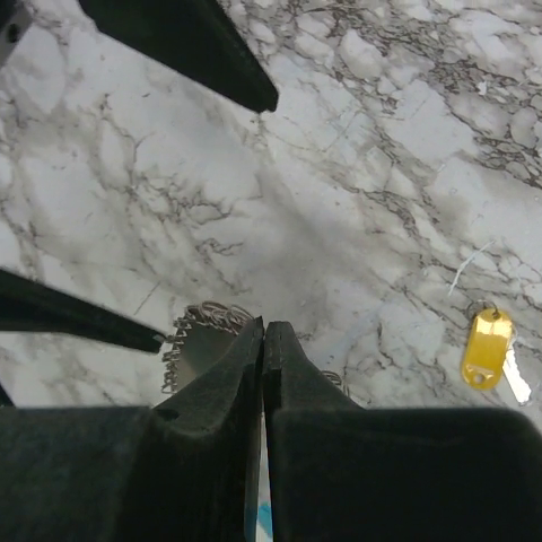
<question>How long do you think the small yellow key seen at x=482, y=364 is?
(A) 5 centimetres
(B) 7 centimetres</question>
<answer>A</answer>
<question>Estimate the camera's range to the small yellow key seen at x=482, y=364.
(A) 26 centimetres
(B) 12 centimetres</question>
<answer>A</answer>
